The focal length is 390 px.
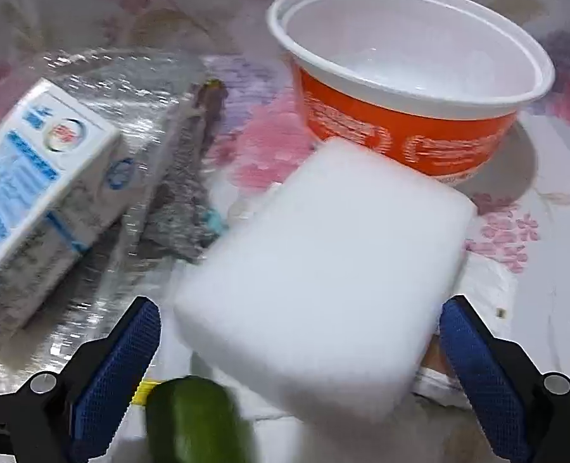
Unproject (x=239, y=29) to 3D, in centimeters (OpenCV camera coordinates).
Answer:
(-3.2, -13.4, 23.5)

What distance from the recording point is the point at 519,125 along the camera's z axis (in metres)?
0.227

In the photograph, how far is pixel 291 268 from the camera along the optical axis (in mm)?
115

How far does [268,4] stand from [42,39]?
0.165 metres

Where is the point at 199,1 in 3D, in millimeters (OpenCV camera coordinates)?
(-57, -146, 216)

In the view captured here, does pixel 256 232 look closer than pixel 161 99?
Yes

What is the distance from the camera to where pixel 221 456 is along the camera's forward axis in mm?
98

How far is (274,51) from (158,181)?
13.7 cm

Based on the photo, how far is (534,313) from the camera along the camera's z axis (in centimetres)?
14.5

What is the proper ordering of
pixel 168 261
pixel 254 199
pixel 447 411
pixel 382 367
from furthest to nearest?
1. pixel 254 199
2. pixel 168 261
3. pixel 447 411
4. pixel 382 367

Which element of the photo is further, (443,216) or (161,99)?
(161,99)

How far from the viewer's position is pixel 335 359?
0.097 m

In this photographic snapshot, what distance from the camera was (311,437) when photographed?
0.379 feet

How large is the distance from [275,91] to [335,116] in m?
0.107

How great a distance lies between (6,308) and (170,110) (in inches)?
4.98

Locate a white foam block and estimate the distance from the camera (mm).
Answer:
(326, 280), 112 mm

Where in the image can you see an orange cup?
(411, 95)

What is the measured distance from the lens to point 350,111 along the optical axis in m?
0.149

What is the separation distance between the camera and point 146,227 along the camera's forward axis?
16.0 centimetres
